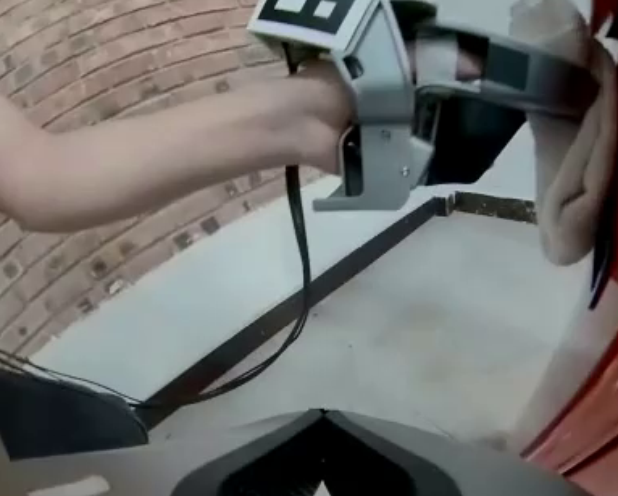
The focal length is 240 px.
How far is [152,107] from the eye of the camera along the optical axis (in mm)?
486

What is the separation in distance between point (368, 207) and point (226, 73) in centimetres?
63.4

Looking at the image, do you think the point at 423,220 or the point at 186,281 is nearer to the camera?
the point at 186,281

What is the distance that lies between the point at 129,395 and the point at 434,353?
0.782 m

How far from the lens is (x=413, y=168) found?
13.0 cm

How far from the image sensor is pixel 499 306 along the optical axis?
19.91 inches

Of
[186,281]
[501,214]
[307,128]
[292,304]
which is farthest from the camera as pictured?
[501,214]

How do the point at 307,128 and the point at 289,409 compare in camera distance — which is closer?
the point at 307,128

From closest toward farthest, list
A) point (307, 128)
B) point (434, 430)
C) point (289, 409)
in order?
point (307, 128), point (434, 430), point (289, 409)

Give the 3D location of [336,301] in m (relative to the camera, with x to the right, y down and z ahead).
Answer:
(0.086, 0.167, 0.754)

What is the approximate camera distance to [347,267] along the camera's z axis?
32.05 inches

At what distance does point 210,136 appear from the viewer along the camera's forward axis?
5.73 inches

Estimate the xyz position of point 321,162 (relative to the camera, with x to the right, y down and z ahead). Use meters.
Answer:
(0.008, -0.054, 0.154)

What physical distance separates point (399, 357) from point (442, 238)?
21.82 inches

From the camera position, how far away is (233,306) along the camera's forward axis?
641 millimetres

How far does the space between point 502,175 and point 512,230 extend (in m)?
0.216

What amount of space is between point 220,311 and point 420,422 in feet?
1.789

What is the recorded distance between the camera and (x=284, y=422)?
0.082m

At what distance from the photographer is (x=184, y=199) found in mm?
571

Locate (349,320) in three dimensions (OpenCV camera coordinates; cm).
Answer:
(11.3, 20.4, 66.0)

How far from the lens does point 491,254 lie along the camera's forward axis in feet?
2.241

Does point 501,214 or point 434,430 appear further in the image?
point 501,214

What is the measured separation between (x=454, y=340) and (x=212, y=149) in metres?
0.582
